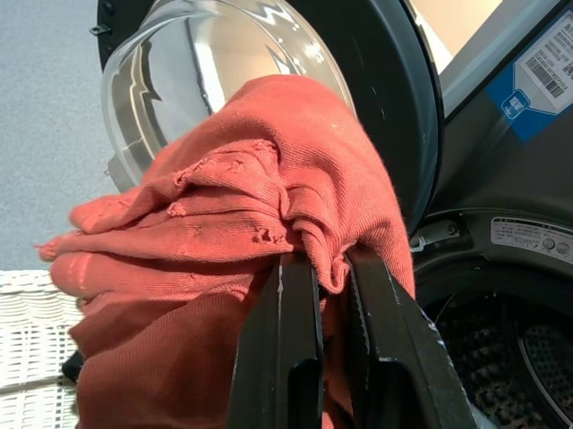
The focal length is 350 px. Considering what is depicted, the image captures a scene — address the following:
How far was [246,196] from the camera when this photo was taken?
0.351 feet

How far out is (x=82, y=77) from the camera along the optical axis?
2.937ft

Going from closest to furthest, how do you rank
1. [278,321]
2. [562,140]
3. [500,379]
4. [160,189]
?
1. [278,321]
2. [160,189]
3. [562,140]
4. [500,379]

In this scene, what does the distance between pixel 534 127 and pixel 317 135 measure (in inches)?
9.54

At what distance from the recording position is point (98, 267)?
12.5 cm

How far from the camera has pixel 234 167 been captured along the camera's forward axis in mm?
109

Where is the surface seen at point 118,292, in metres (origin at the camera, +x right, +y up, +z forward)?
(-0.058, -0.026, 0.121)

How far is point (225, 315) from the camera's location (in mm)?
107

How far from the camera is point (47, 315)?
30.5 centimetres

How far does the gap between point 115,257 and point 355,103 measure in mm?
233

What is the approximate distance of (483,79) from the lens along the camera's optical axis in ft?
0.98

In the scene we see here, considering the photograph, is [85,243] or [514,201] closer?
[85,243]

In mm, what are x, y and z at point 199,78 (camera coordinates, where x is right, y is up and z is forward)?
(-88, 144, 359)

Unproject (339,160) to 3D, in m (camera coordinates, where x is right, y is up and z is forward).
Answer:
(0.017, 0.018, 0.109)

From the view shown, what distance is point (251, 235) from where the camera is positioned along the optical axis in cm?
10.5

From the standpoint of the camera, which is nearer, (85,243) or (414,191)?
(85,243)

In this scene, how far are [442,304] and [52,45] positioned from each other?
3.574 feet

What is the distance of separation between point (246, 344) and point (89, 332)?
8.3 cm

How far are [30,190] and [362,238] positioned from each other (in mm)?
807

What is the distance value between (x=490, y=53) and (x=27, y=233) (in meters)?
0.78

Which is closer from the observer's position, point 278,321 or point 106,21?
point 278,321

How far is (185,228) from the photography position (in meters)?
0.11

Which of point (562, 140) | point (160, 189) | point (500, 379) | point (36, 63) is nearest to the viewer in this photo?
point (160, 189)
